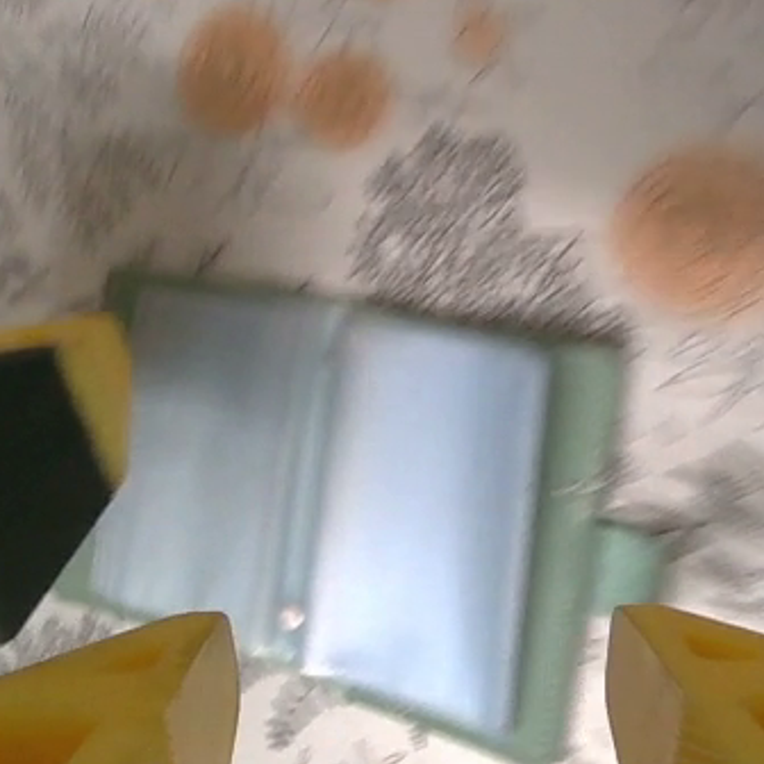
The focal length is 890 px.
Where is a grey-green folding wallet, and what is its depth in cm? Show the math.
Position in the image: (362, 480)
Endpoints: (338, 683), (403, 314)
Apparent span = sqrt((403 - 338)^2 + (683 - 314)^2) = 375 px
True span: about 10.2 cm
Distance from the camera = focal length * true span / apparent span = 890 * 10.2 / 375 = 24.2 cm
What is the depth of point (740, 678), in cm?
7.3
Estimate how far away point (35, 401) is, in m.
0.169
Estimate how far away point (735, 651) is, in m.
0.078
